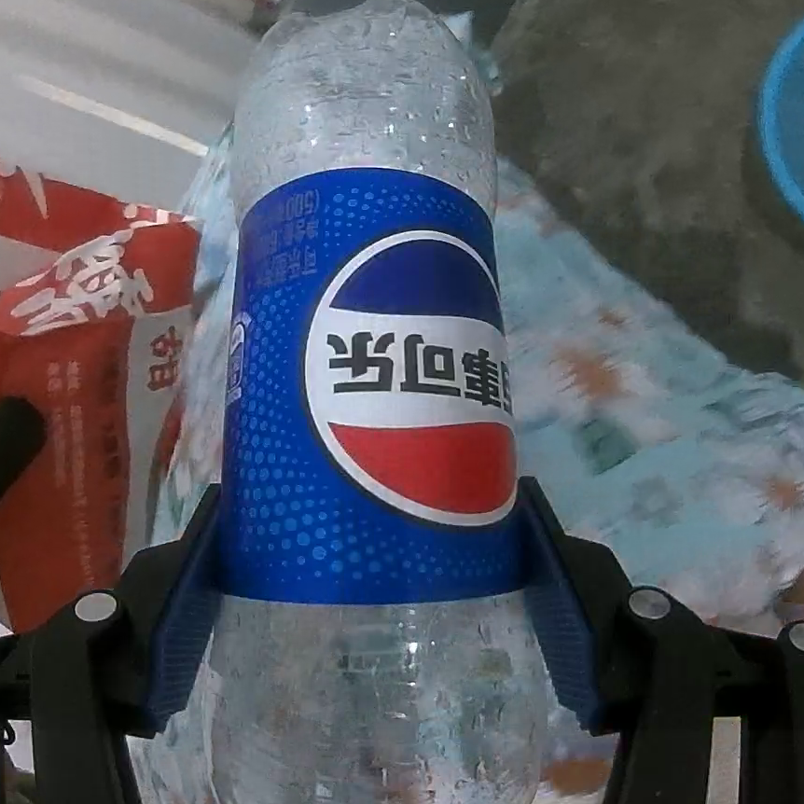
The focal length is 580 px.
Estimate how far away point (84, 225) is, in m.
0.19
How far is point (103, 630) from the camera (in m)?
0.07
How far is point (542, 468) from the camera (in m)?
0.17
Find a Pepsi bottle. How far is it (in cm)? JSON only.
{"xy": [376, 725], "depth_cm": 8.8}
